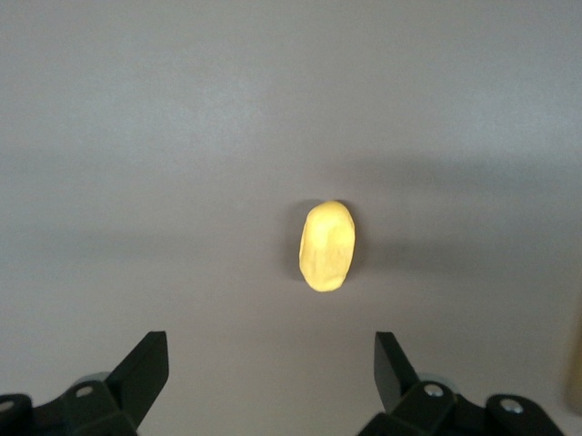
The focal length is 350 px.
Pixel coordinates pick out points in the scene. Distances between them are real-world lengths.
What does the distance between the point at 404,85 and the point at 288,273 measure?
0.230 m

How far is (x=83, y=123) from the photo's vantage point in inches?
14.86

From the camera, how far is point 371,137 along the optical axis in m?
0.360

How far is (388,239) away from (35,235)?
1.336 ft

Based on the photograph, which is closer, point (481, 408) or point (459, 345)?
point (481, 408)

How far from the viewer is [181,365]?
434 millimetres

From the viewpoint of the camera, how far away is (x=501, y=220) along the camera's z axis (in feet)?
1.205

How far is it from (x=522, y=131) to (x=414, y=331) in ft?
0.789

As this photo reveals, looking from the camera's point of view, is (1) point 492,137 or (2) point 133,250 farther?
(2) point 133,250

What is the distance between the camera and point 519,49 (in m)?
0.332

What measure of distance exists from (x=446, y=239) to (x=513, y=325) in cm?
12.9

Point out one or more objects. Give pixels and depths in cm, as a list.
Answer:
- small yellow potato (327, 245): 32.4 cm

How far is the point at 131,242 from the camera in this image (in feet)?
1.324

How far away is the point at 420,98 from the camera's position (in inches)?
13.69

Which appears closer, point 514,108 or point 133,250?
point 514,108

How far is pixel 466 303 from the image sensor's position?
39.0cm

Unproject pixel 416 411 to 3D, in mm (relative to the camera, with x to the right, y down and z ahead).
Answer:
(33, 52, 95)

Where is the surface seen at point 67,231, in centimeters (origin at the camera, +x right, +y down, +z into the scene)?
(-26.3, 1.1, 40.6)
